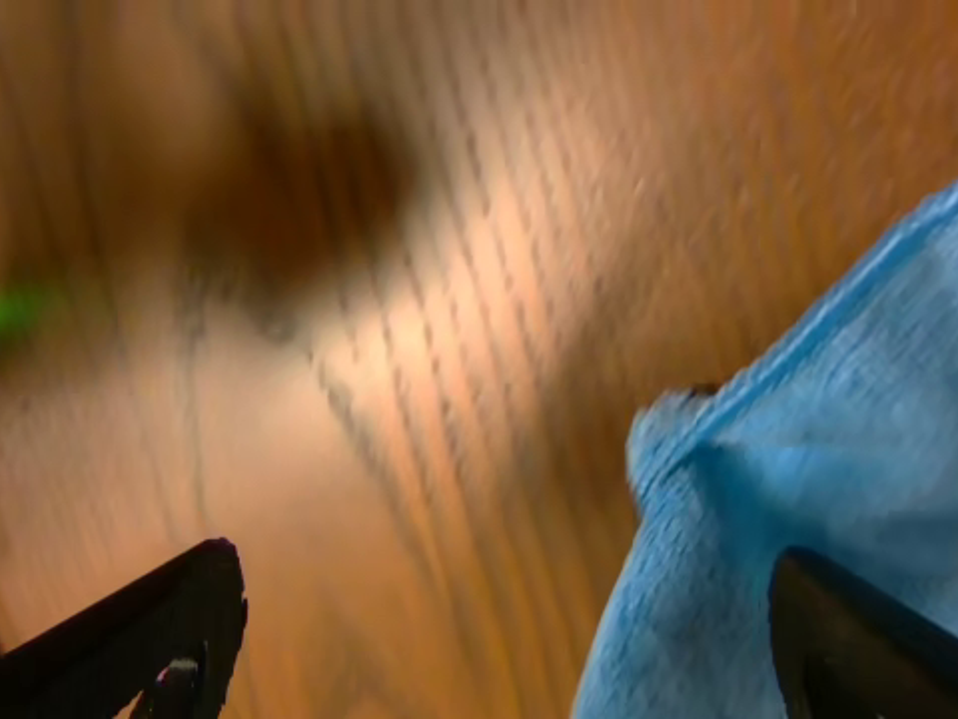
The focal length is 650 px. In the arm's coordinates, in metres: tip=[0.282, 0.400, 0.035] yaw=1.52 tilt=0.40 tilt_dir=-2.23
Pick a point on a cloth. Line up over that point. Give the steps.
Cloth: at (919, 446)
Spot straight below the gripper: (573, 477)
Error right in the image ≈ 0.060 m
Error up in the image ≈ 0.018 m
Image right, in the arm's axes = (cos(yaw), sin(yaw)) = (cos(1.52), sin(1.52)) = (0.051, 0.999)
Image up, in the arm's axes = (-sin(yaw), cos(yaw)) = (-0.999, 0.051)
Move = error right * image right + error up * image up = 0.060 * (0.051, 0.999) + 0.018 * (-0.999, 0.051) = (-0.015, 0.061) m
Goal = tip + move = (0.282, 0.400) + (-0.015, 0.061) = (0.267, 0.461) m
Distance to move = sqrt((-0.015)^2 + 0.061^2) = 0.063 m
Lined up already (within 0.02 m)? 0.063 >= 0.02, so no
